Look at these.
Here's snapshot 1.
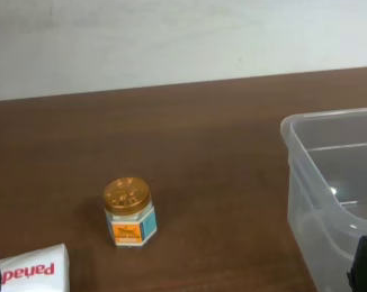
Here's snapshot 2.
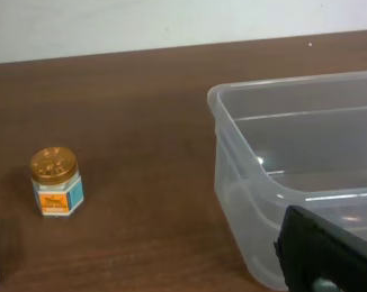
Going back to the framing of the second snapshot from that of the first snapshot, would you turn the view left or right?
Right
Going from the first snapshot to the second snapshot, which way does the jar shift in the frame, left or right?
Left
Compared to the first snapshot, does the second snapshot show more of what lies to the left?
No
